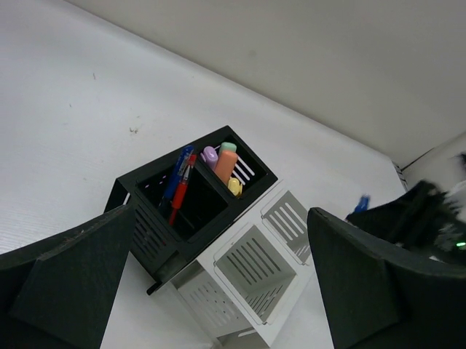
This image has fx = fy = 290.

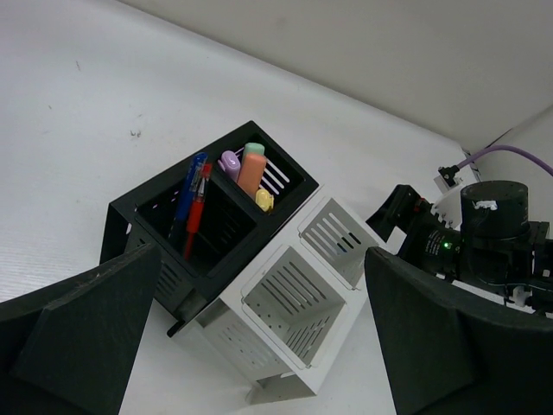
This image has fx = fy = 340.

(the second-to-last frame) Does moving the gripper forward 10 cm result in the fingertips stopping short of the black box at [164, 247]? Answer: No.
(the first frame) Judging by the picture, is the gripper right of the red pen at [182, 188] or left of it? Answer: Right.
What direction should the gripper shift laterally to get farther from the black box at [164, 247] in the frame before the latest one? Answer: Right.
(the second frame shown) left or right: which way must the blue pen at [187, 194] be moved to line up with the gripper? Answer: Right.
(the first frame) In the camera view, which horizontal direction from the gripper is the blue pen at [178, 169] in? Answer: Left.
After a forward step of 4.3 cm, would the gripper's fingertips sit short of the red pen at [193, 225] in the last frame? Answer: Yes.
